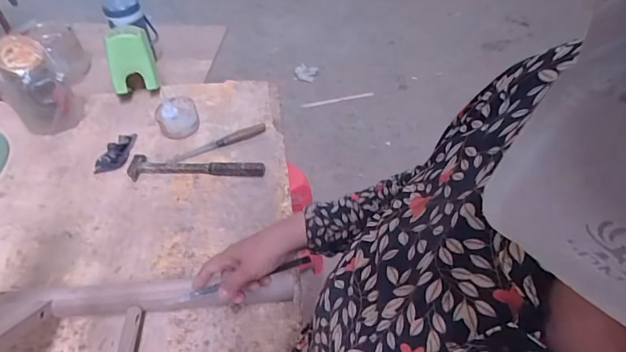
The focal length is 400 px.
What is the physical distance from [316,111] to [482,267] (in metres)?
2.203

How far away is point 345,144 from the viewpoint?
2.128 meters

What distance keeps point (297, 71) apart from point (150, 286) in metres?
2.280

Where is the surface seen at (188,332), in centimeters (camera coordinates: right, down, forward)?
(-18.3, 23.0, 58.9)

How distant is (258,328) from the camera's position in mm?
596

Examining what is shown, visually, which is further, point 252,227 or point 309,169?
point 309,169

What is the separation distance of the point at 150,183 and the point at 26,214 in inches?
8.87

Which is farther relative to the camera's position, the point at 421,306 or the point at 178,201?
the point at 178,201

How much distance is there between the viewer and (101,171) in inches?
32.47

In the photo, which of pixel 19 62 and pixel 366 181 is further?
pixel 366 181

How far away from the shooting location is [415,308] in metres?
0.222

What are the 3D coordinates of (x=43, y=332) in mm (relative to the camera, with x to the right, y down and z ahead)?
(-394, 229, 585)

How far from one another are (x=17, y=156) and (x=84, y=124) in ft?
0.494

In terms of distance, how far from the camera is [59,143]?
88.6 centimetres

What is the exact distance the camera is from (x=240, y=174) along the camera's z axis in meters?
0.802

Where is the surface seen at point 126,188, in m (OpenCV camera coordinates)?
(-0.371, 0.025, 0.798)

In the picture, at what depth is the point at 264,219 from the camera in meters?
0.734

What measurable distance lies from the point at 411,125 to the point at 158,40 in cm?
141.0

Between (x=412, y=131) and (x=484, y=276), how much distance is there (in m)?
2.055

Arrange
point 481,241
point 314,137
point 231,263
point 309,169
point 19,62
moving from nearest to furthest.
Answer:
1. point 481,241
2. point 231,263
3. point 19,62
4. point 309,169
5. point 314,137

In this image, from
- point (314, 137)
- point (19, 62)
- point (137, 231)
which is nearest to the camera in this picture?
point (137, 231)

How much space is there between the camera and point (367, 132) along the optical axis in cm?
220.8

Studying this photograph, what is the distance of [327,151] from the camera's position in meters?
2.061
